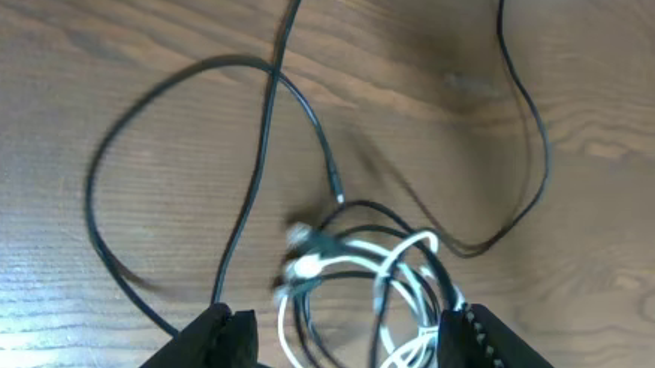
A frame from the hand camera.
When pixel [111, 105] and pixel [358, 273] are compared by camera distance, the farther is pixel [358, 273].
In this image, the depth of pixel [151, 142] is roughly 30 cm.
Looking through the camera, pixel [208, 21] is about 32 cm away.
